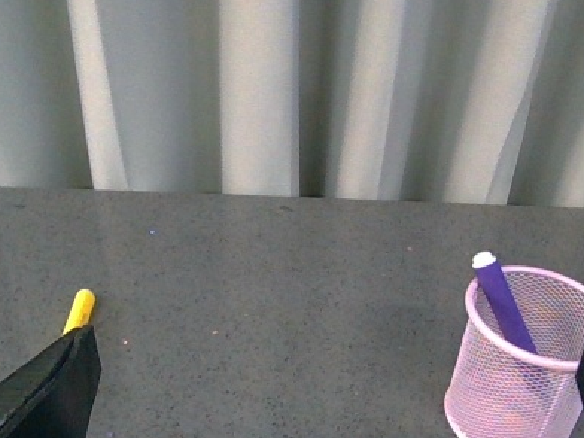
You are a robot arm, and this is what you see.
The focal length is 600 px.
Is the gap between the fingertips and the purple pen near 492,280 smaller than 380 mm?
Yes
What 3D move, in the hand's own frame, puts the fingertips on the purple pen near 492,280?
Right by 121 mm, down by 140 mm, forward by 218 mm
